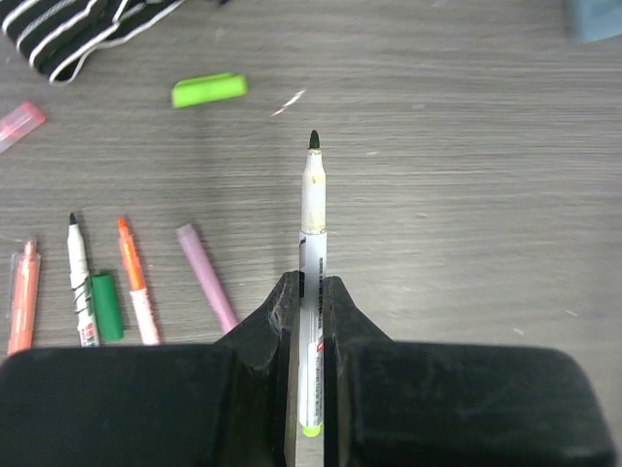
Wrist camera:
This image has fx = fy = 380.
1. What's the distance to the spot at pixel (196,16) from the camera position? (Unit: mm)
218 millimeters
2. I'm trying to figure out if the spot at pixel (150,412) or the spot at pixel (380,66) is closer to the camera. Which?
The spot at pixel (150,412)
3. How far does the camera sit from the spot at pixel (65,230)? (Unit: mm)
229 millimeters
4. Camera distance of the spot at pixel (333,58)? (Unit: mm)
233 millimeters
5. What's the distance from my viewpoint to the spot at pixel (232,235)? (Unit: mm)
243 millimeters
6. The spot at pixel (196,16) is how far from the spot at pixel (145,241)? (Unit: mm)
136 millimeters
